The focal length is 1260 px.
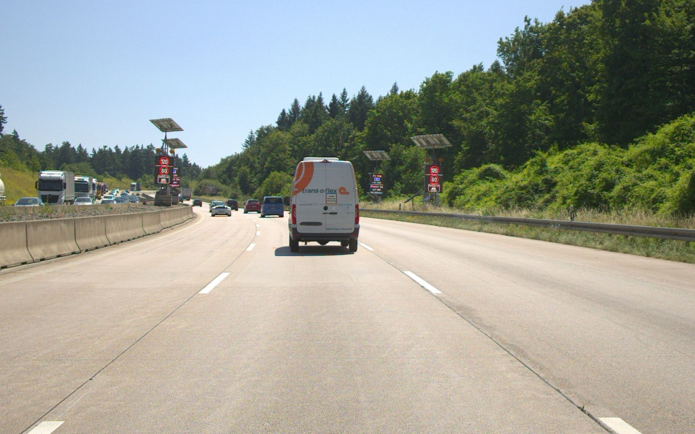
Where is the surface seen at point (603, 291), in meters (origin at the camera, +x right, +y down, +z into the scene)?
(4.17, 1.20, 20.58)

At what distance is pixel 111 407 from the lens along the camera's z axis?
9368 mm

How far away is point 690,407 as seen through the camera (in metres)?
9.28

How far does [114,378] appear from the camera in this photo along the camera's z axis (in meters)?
10.8

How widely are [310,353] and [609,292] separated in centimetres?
925

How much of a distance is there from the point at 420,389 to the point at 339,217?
2404 centimetres

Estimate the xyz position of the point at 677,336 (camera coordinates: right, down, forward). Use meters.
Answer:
(3.67, 1.33, 14.06)

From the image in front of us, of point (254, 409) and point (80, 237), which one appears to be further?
point (80, 237)

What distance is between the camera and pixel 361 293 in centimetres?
2028

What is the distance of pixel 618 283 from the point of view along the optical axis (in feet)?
74.3

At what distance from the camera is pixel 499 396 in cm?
992

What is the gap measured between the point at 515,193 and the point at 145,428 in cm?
6909

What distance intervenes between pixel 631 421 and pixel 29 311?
10.7m

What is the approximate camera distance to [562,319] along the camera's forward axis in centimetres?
1609

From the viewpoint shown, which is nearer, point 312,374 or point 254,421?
point 254,421

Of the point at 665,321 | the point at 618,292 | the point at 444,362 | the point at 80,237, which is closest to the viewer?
the point at 444,362

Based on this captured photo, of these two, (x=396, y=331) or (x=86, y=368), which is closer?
(x=86, y=368)

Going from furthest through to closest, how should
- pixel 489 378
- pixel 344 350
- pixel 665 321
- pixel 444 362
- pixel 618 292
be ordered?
1. pixel 618 292
2. pixel 665 321
3. pixel 344 350
4. pixel 444 362
5. pixel 489 378

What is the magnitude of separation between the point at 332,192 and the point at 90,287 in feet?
42.4

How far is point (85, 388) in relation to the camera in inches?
404

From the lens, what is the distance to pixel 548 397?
9.73 meters

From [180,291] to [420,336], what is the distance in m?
7.54

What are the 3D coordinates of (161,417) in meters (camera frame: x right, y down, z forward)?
(-1.31, 1.40, 8.86)
